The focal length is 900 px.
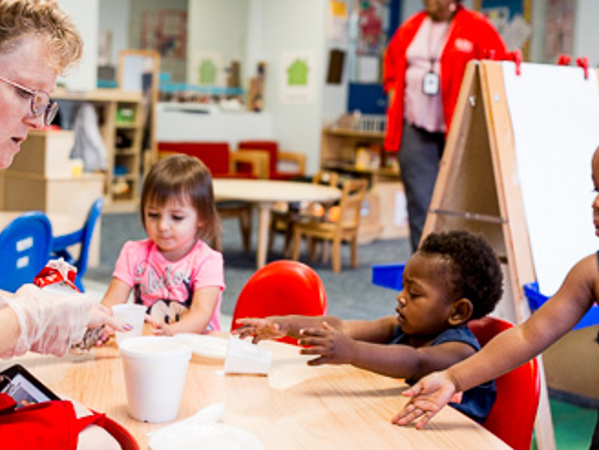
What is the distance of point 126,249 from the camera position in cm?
245

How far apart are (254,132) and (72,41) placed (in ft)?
28.8

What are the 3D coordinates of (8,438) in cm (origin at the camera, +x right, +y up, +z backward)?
(-37, -27, -111)

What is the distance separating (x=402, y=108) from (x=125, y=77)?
14.0ft

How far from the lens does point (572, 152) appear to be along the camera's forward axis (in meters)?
3.22

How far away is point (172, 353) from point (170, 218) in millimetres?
1148

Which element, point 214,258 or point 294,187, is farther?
point 294,187

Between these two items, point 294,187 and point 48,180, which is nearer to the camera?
point 48,180

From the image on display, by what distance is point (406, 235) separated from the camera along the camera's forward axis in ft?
27.4

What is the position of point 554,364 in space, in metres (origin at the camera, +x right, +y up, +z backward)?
(0.95, -0.52, -3.51)

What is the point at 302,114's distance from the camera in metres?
9.78

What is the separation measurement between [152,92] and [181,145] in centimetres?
62

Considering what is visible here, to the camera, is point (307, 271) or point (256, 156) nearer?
point (307, 271)

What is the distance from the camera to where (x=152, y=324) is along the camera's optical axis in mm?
1900

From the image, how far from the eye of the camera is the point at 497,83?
3020 millimetres

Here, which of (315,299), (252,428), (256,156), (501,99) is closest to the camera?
(252,428)

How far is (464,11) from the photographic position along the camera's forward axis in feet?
16.5

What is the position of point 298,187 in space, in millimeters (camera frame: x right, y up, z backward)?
(-9, 272, -6581)

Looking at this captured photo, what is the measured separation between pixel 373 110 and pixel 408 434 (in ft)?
29.9

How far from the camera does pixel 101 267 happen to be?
6.07 meters

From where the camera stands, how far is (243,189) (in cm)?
625

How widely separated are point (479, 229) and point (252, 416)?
207 cm

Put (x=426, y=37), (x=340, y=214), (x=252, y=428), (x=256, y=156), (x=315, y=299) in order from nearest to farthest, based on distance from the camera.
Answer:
(x=252, y=428)
(x=315, y=299)
(x=426, y=37)
(x=340, y=214)
(x=256, y=156)
